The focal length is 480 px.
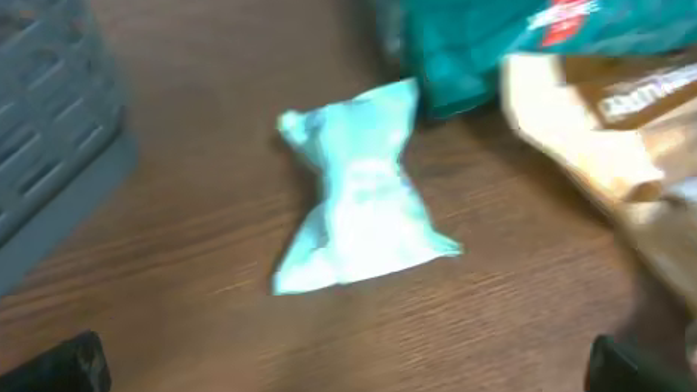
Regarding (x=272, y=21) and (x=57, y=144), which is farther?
(x=272, y=21)

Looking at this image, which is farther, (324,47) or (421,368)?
(324,47)

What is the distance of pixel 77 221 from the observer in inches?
11.72

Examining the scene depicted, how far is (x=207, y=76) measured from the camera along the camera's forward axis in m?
0.378

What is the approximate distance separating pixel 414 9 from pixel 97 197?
9.02 inches

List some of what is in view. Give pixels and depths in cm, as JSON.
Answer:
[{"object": "tan bag", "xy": [694, 170], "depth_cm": 22.2}, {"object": "pale teal packet", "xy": [360, 190], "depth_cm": 22.5}]

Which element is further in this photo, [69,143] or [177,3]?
[177,3]

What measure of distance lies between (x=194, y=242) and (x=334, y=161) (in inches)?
3.90

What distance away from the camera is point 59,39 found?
0.242 m

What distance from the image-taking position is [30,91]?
23.9 centimetres

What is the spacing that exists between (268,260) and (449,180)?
0.366 feet

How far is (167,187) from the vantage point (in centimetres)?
30.6

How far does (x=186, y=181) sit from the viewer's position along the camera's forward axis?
30.8cm

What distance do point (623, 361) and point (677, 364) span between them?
152mm

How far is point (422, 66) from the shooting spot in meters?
0.282

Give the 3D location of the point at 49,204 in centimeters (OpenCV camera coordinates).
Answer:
(-17.1, 0.5, 27.4)

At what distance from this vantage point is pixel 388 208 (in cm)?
22.1

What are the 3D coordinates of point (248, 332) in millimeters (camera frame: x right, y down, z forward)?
(-48, 67, 236)
